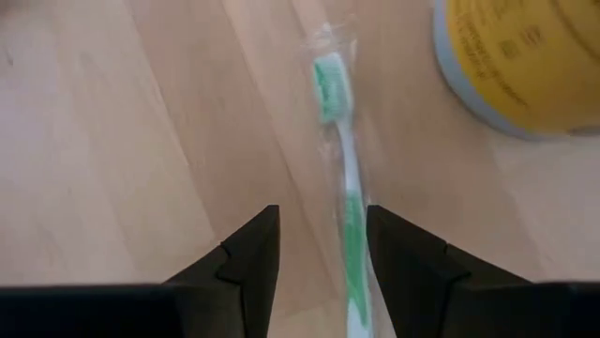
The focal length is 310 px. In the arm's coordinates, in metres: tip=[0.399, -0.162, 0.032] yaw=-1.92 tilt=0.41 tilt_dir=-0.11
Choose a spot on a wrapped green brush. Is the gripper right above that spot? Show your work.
Wrapped green brush: at (353, 225)
Where the gripper would land: (328, 207)
Offset right in the image ≈ 0.013 m
Offset up in the image ≈ -0.008 m
Image right, in the arm's axes = (cos(yaw), sin(yaw)) = (cos(-1.92), sin(-1.92)) = (-0.342, -0.940)
Image up, in the arm's axes = (-sin(yaw), cos(yaw)) = (0.940, -0.342)
Move = offset right * image right + offset up * image up = 0.013 * (-0.342, -0.940) + (-0.008) * (0.940, -0.342) = (-0.012, -0.009) m
Goal = tip + move = (0.399, -0.162) + (-0.012, -0.009) = (0.387, -0.171) m
Length of the move = sqrt((-0.012)^2 + (-0.009)^2) = 0.015 m
Lined up (within 0.02 m)? 0.015 < 0.02, so yes
